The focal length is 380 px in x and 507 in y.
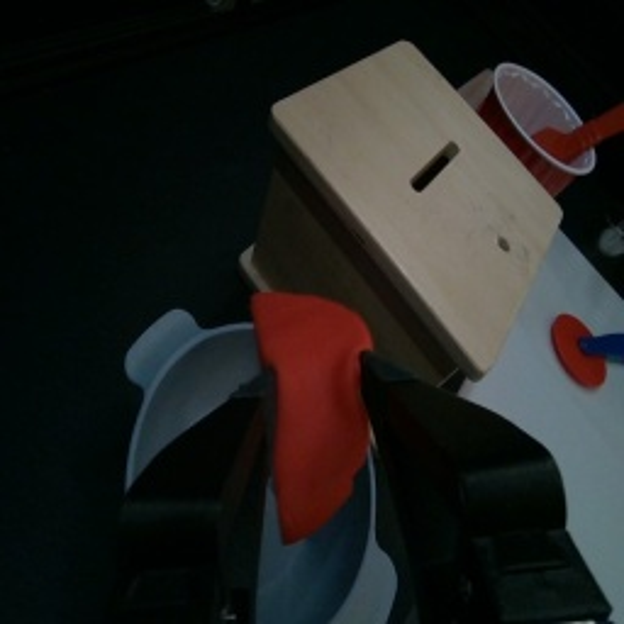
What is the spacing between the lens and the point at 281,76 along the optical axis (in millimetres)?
396

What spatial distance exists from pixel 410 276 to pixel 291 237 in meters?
0.085

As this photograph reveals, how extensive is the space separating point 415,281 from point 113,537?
7.49 inches

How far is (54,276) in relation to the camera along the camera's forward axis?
24.8 cm

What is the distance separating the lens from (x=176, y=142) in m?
0.321

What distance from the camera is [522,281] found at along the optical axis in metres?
0.213

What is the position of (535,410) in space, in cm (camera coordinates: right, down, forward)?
(19.2, 6.2, 32.9)

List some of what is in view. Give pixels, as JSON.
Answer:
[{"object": "bowl", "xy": [184, 391]}]

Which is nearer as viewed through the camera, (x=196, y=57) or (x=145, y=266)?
(x=145, y=266)

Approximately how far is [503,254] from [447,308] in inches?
2.27

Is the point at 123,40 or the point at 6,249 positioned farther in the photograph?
the point at 123,40

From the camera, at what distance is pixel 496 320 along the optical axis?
19.3 centimetres

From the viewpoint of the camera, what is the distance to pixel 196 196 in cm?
30.7

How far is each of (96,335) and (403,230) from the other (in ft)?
0.640

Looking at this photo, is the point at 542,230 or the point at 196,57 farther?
the point at 196,57

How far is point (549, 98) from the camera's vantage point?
34.7 centimetres

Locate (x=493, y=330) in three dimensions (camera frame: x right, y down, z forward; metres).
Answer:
(0.090, 0.006, 0.190)

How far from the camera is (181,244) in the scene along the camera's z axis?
11.26 inches
